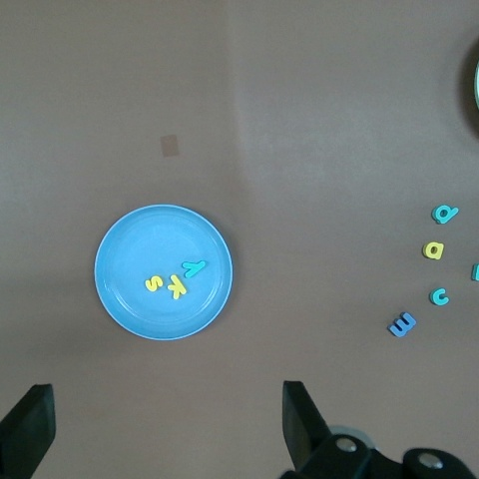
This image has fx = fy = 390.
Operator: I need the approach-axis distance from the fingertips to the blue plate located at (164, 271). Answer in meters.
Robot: Roughly 0.408 m.
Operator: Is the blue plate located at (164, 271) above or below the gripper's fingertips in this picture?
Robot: In the picture, the blue plate located at (164, 271) is above the gripper's fingertips.
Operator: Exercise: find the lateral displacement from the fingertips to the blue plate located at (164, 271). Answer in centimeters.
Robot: It's 3.6 cm to the left.
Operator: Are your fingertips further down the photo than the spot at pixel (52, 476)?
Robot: No.
